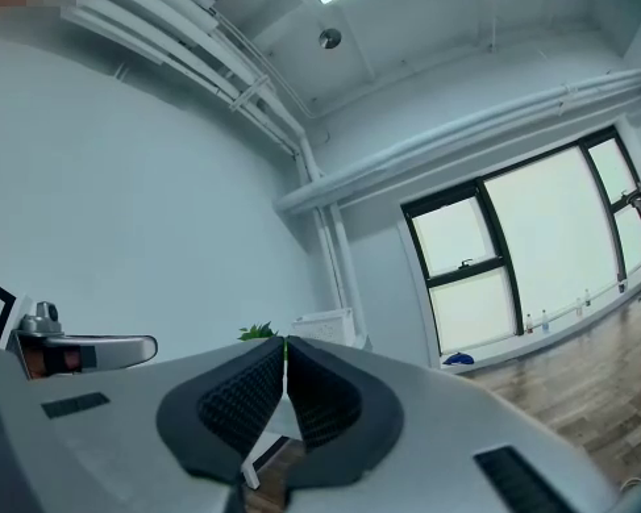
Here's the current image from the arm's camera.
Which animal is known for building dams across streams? The beaver
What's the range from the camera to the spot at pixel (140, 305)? roughly 69.5 cm
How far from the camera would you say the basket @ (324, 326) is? roughly 118.4 cm
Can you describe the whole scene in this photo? A tilted, wide-angle view shows a room with pale walls, white pipes running along the wall and ceiling, and dark-framed windows on the right. A gripper with two dark, textured fingers fills the lower middle. Some green leaves and a white container are visible just beyond it.
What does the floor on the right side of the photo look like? Brown wood-look planks
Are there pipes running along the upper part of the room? Yes, there are pipes running along it.
